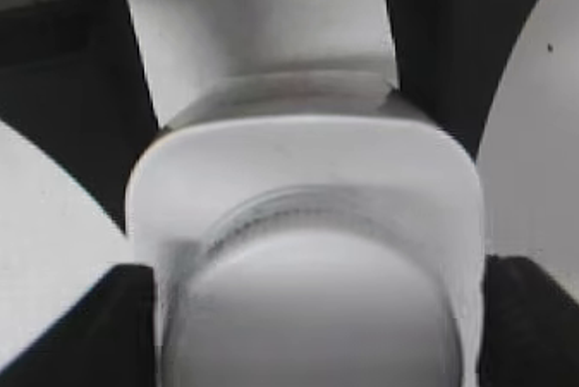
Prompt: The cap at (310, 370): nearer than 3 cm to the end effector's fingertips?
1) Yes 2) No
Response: 1

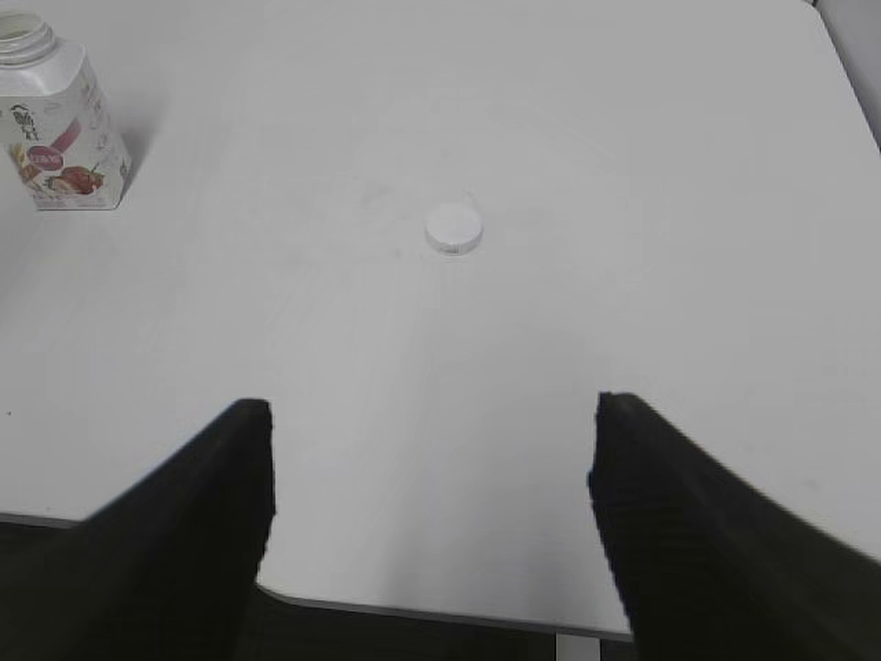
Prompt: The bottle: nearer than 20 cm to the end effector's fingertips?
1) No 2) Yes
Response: 1

